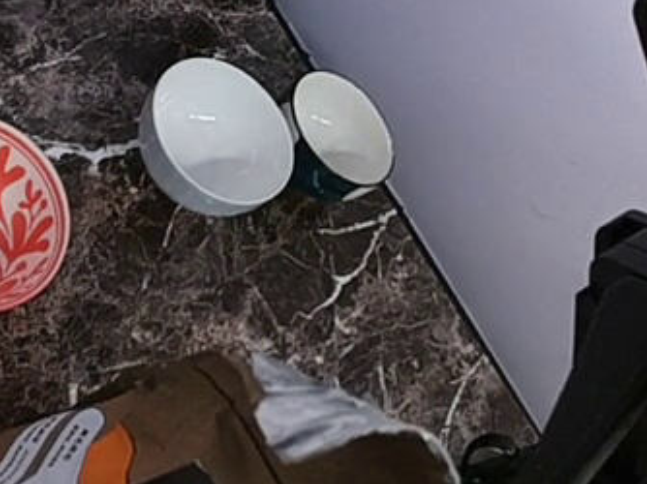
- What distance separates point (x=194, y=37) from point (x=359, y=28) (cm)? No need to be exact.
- Close to 21 cm.
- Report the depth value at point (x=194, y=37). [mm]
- Point (x=194, y=37) sits about 568 mm away.
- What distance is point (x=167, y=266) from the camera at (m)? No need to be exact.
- Close to 0.46 m.
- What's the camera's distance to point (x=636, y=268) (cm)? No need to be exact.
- Estimated at 14 cm.
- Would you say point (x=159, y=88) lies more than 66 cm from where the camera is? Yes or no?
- No.
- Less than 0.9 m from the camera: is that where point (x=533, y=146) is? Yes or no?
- Yes.
